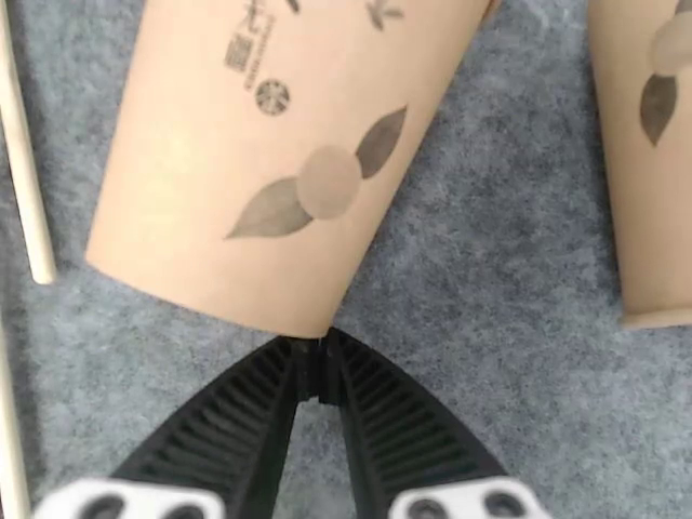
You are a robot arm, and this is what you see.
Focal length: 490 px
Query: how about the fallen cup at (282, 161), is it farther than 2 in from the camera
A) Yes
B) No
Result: A
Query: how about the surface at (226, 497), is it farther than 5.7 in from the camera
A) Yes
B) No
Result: B
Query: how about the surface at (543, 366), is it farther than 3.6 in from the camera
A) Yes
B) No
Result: A
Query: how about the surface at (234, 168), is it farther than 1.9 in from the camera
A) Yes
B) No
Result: A
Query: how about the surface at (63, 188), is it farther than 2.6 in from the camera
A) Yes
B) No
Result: A
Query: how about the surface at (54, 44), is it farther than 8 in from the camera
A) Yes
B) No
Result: B
